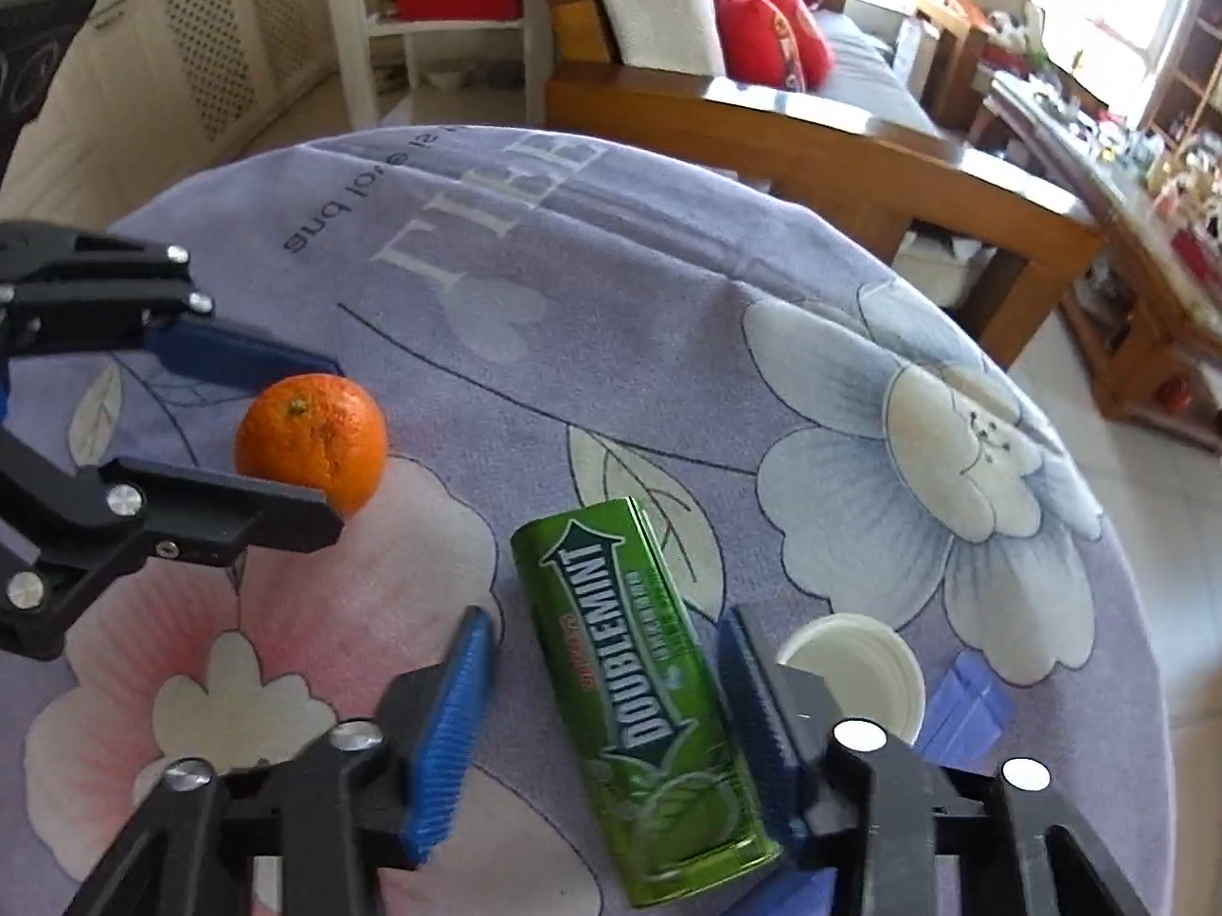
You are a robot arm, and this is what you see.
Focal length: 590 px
(1) Suppose the lens faces north horizontally: is the blue wrapper more to the east or west of the image centre?
(1) east (2) west
Solution: (1)
(2) If this image were projected onto a see-through screen, is the blue wrapper on the right or left for viewers behind the screen?
(1) left (2) right
Solution: (1)
(3) If only the right half of the picture were kept, would the white plastic cap at x=853, y=672 be cropped out?
(1) no (2) yes
Solution: (1)
